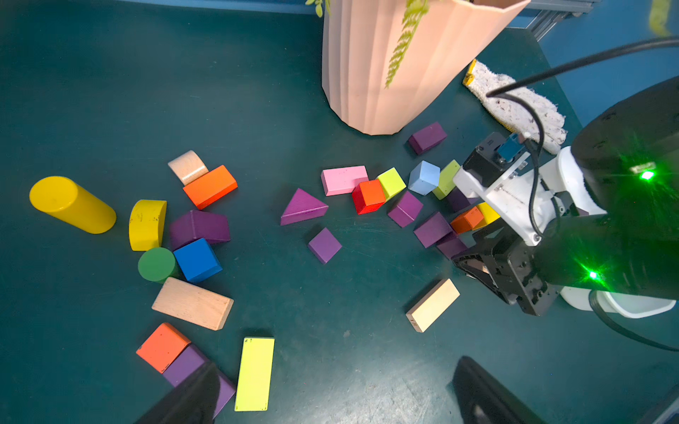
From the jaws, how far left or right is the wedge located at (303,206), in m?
Probably 0.035 m left.
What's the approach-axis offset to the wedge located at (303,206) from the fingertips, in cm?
18.9 cm ahead.
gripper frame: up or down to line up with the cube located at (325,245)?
The gripper should go down.
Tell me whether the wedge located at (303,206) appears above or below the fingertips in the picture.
The wedge located at (303,206) appears above the fingertips in the picture.
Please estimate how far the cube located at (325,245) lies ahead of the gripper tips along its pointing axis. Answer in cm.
It's 17.8 cm.
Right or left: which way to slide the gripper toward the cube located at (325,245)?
That's left.
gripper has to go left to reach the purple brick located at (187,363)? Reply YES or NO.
YES
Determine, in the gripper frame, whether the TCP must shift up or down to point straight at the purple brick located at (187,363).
Go down.
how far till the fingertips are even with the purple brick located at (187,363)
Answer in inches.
Around 3.2 in to go.
